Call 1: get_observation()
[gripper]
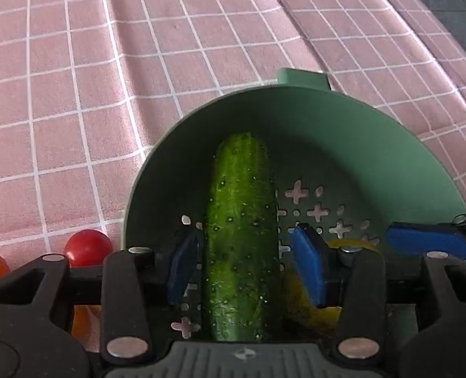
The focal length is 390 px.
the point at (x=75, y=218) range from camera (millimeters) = 237
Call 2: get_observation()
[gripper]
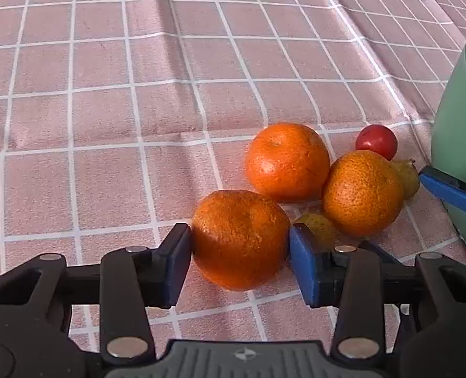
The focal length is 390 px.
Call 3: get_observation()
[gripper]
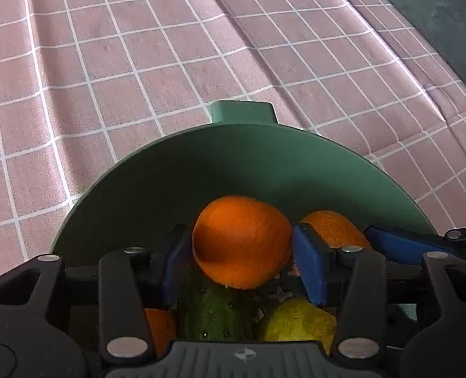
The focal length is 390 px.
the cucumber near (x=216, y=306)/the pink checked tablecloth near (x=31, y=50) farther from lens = pink checked tablecloth
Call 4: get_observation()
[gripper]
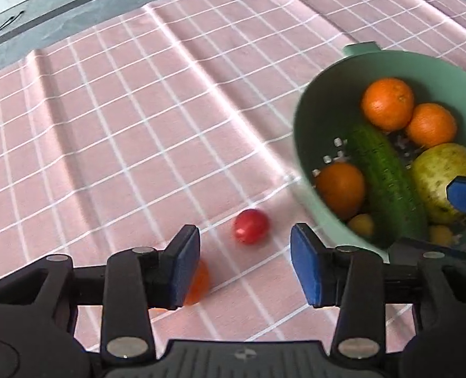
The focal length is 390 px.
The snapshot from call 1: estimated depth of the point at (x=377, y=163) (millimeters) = 245
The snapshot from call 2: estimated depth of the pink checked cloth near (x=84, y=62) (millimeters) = 228
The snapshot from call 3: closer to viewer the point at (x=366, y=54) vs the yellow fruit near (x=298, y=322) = yellow fruit near (x=298, y=322)
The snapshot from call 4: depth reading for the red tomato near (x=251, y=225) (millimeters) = 289
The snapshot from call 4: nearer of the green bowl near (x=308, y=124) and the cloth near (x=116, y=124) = green bowl
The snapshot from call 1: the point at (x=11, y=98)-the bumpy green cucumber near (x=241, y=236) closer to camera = bumpy green cucumber near (x=241, y=236)
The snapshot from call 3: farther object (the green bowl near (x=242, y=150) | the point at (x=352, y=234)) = green bowl near (x=242, y=150)
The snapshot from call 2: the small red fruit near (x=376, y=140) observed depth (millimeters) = 227
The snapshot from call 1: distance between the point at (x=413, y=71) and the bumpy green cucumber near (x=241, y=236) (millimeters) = 328
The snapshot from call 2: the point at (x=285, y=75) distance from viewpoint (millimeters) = 263
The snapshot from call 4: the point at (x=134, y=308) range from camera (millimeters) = 77
